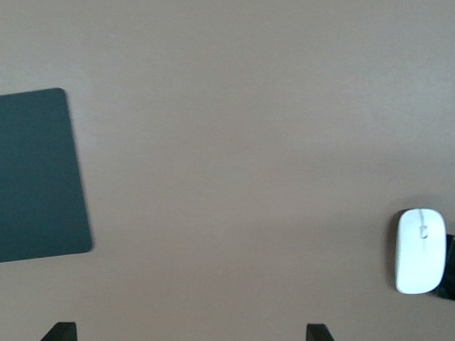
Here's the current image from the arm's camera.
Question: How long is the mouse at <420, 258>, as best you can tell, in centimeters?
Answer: 11.0 cm

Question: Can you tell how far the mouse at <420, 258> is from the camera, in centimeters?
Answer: 48.1 cm

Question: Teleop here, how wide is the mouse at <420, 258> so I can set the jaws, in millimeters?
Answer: 59 mm

